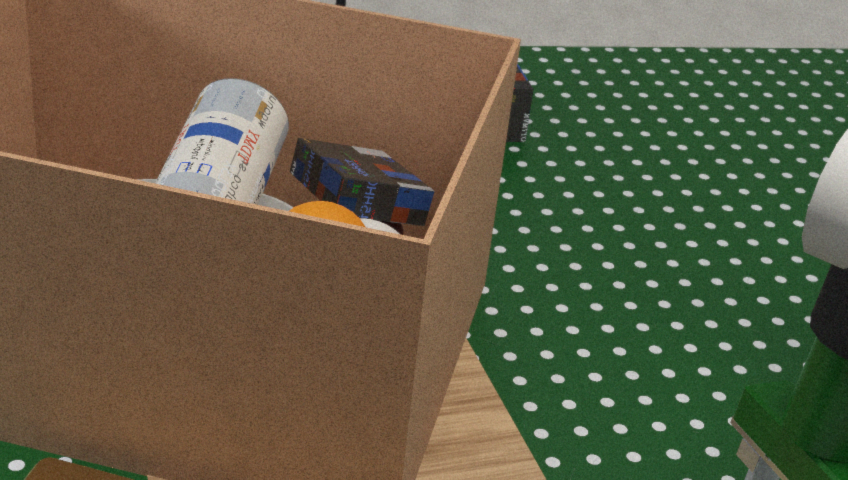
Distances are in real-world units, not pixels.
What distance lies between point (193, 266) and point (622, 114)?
72.3 centimetres

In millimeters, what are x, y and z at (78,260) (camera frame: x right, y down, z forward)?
(-204, 12, 758)

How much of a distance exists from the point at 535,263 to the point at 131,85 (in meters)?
0.367

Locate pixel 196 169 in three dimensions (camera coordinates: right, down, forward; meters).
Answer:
(-0.143, -0.044, 0.810)

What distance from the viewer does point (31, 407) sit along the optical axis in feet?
2.722

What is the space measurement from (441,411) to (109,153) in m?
0.374

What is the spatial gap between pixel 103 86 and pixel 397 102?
24.7cm

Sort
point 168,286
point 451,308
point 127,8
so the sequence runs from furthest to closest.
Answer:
point 127,8 > point 451,308 > point 168,286

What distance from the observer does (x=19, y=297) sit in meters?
0.784

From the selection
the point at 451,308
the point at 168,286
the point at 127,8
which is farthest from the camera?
the point at 127,8

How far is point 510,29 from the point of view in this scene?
357.5 centimetres

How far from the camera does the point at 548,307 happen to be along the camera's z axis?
3.426 feet

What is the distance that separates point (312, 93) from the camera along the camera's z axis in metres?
1.004

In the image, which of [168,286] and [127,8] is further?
[127,8]

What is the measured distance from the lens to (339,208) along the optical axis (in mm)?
771

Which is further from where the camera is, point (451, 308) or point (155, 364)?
point (451, 308)

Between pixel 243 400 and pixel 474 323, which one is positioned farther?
pixel 474 323

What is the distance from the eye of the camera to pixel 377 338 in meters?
0.736

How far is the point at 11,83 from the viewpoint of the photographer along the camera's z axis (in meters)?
1.027

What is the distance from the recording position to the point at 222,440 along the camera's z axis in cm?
80.5

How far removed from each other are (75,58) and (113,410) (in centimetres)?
35.0

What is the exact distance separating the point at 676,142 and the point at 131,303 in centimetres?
71.4

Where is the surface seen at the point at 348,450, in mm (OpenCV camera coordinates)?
(-46, 129, 785)
